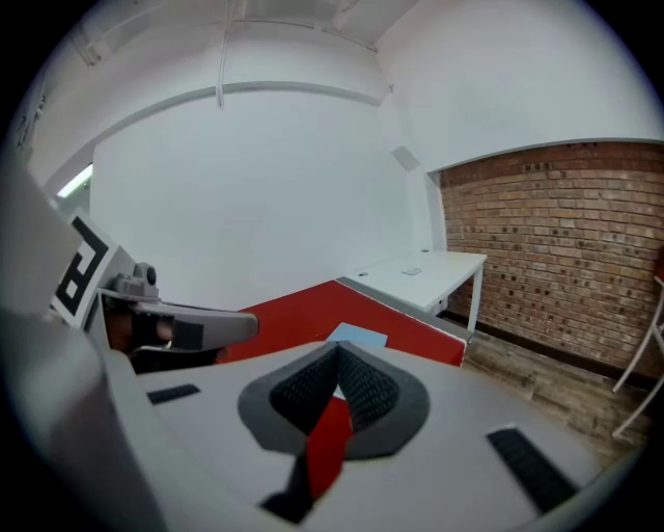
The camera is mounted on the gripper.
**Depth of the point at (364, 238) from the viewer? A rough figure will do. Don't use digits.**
forty-three inches

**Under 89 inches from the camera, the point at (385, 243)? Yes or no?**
yes

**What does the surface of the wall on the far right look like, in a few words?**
Exposed reddish-brown brickwork

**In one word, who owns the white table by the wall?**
Unknown

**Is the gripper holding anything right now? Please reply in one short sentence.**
The gripper doesn't appear to be holding anything.

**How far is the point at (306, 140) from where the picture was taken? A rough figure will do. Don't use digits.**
thirty-four inches

